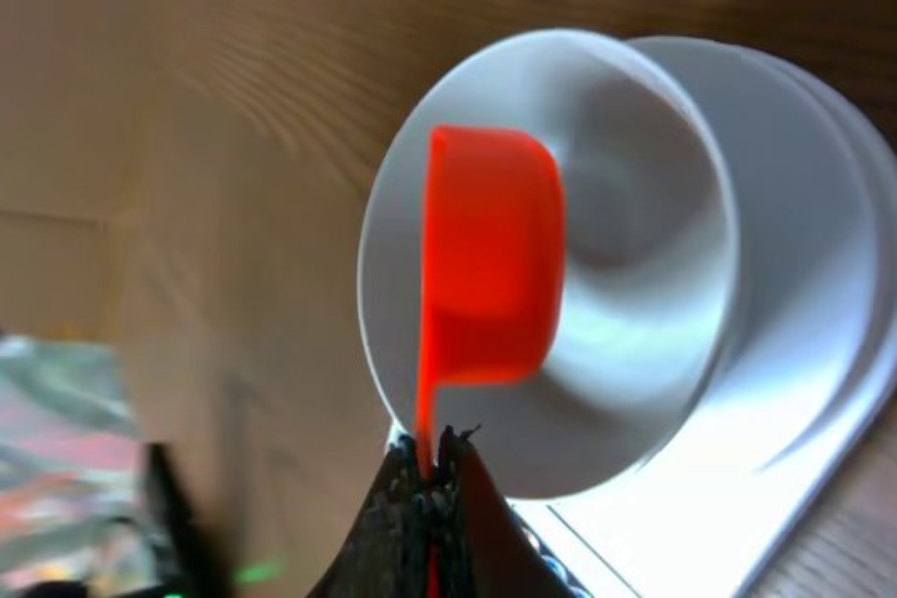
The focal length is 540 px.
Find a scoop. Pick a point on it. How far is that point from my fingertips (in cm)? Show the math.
Where the fingertips would meet: at (415, 494), depth ≈ 9.5 cm
Scoop: at (494, 230), depth ≈ 10.1 cm
Ahead = object depth − fingertip depth = 10.1 − 9.5 = 0.6 cm
Right of the fingertips ≈ 1.5 cm
Down from the fingertips ≈ -4.7 cm
Straight-line distance = √(ahead² + right² + down²) = √(0.6² + 1.5² + (-4.7)²) = 5.0 cm
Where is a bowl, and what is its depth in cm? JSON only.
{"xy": [560, 83], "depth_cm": 14.5}
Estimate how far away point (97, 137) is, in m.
0.76
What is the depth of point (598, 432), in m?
0.15
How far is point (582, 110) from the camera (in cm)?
15.3
